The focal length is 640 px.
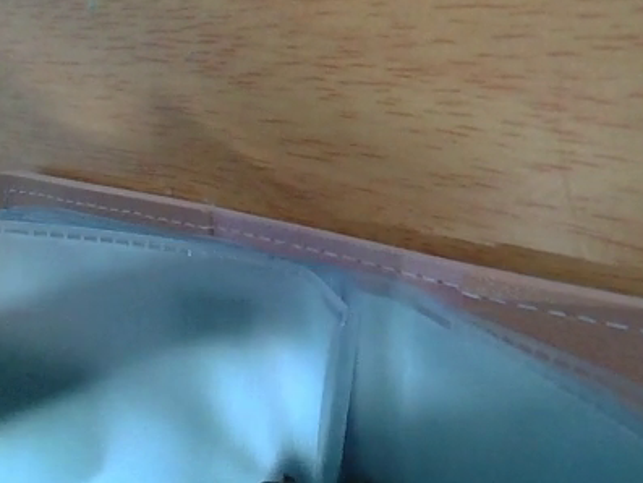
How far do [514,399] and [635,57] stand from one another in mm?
37

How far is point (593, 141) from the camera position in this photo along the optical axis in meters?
0.07

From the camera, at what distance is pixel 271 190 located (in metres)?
0.09

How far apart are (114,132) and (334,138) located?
46 millimetres

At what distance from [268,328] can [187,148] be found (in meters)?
0.03

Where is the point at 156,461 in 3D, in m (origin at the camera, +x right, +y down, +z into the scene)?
(-0.027, 0.035, 0.099)

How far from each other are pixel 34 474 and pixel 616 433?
9.5cm

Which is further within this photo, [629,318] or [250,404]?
[250,404]

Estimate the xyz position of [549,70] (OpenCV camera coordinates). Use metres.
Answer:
(0.023, -0.017, 0.066)

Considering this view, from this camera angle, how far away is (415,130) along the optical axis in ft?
0.25

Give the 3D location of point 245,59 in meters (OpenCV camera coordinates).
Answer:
(-0.010, -0.025, 0.089)

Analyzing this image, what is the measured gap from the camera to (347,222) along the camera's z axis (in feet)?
0.28

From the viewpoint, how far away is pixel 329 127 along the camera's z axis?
0.08 meters

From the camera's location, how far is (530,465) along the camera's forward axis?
0.07 metres

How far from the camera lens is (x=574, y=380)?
6.8 cm

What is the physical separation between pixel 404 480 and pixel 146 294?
1.85 inches

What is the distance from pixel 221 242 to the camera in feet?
0.31

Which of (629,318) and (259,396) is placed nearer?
(629,318)

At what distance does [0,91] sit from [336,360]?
9.2 centimetres

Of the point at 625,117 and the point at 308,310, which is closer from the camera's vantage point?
the point at 625,117

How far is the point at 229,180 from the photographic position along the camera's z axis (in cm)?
9.6
